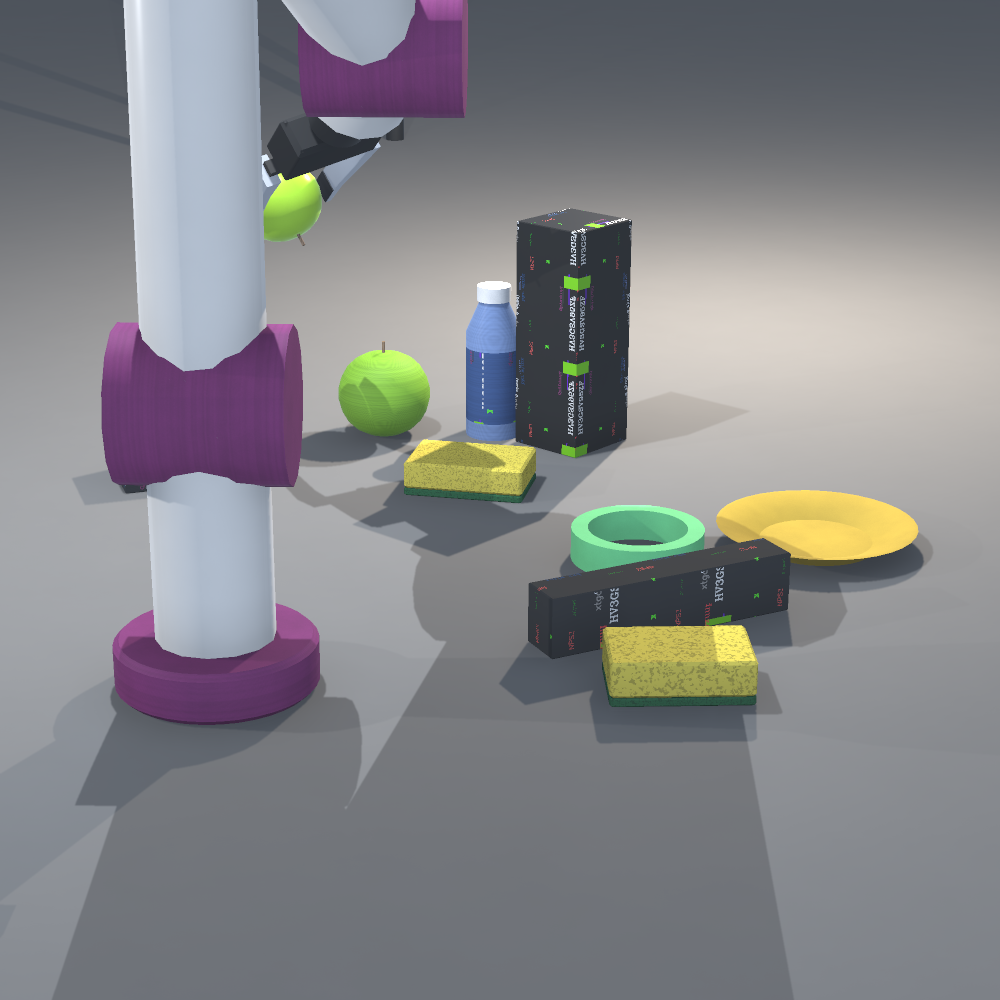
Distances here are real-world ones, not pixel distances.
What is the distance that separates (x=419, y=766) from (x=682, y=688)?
0.187 m

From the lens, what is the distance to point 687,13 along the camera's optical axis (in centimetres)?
476.5

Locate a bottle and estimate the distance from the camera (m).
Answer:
(491,365), 1.865 m

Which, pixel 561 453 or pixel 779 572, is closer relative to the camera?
pixel 779 572

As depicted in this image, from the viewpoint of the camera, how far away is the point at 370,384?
6.097 feet

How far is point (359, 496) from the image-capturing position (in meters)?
1.751

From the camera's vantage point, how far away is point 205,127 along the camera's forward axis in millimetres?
1253

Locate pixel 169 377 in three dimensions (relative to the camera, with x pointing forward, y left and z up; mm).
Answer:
(1294, 200, 74)

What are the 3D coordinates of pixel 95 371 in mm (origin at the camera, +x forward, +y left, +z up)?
(2089, 396, 126)

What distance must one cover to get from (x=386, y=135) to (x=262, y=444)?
6.717 ft

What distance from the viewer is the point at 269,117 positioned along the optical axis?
3465mm

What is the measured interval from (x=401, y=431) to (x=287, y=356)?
1.904ft

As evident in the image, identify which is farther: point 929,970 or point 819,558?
point 819,558

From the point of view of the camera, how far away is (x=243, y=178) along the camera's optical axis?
127.6 cm

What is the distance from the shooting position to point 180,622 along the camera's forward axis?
1.354 meters

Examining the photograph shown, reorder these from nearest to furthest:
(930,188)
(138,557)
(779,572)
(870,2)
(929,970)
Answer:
(929,970)
(779,572)
(138,557)
(930,188)
(870,2)

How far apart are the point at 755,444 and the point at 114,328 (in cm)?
72.9

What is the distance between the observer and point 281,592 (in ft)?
5.103
